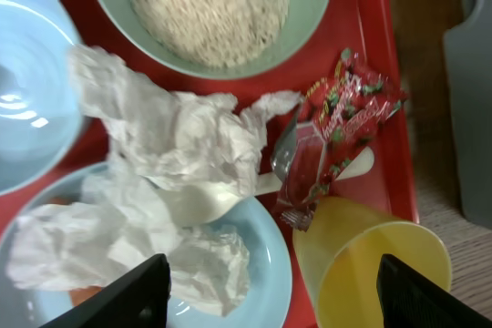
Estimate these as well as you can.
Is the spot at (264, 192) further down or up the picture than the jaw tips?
up
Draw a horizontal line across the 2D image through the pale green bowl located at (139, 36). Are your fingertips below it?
yes
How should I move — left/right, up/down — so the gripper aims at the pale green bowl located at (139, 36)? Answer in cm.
left by 6.9; up by 6.5
